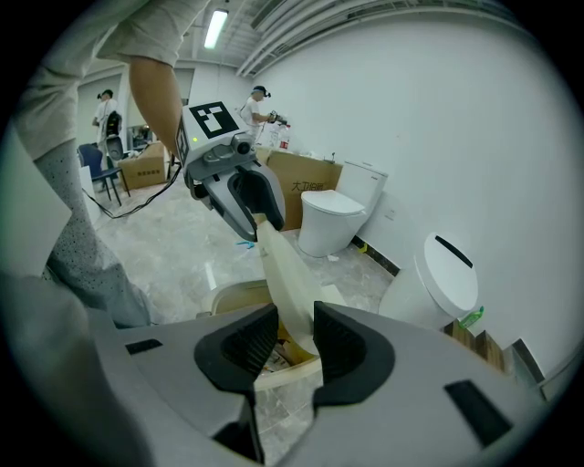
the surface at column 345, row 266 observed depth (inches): 41.6
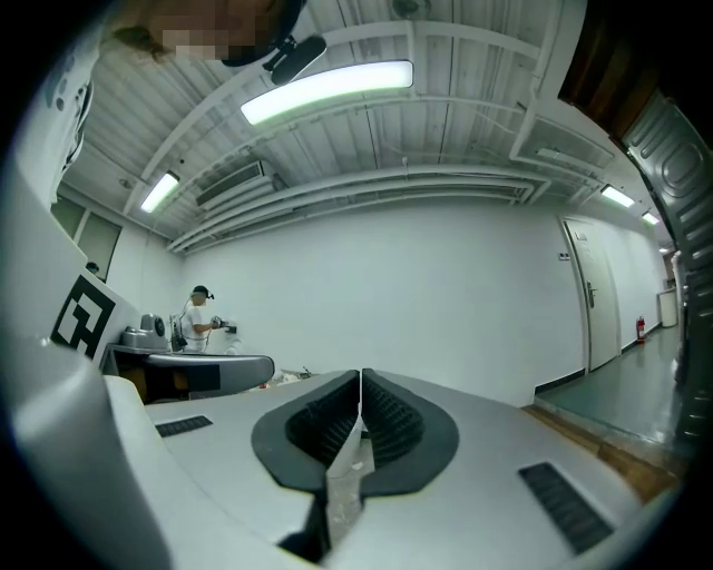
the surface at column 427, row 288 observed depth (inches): 63.4
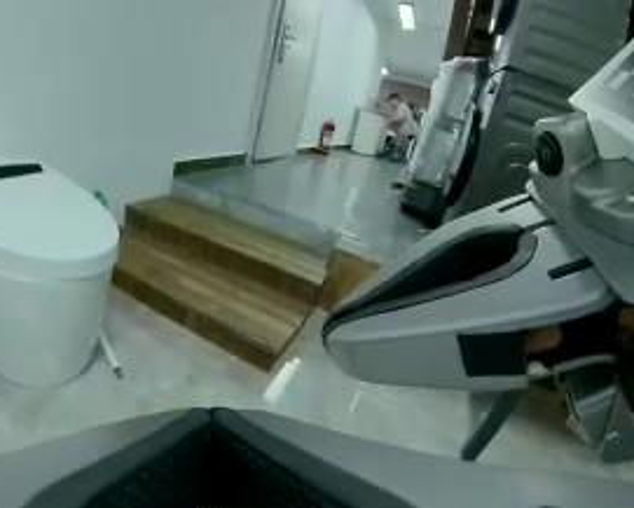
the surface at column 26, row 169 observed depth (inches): 31.5
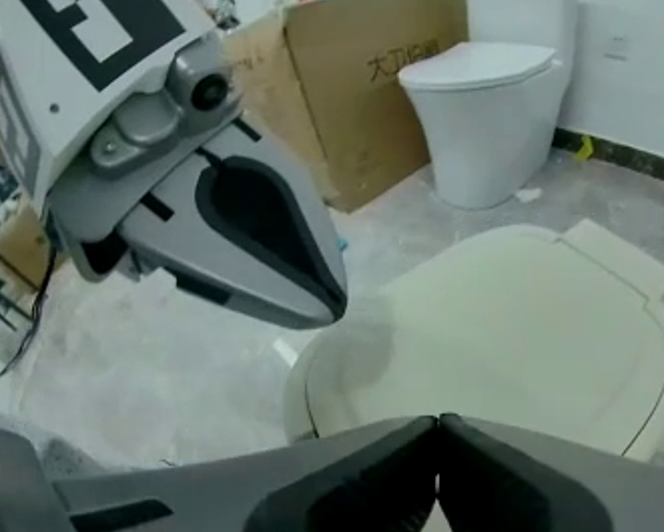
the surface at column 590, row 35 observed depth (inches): 24.9
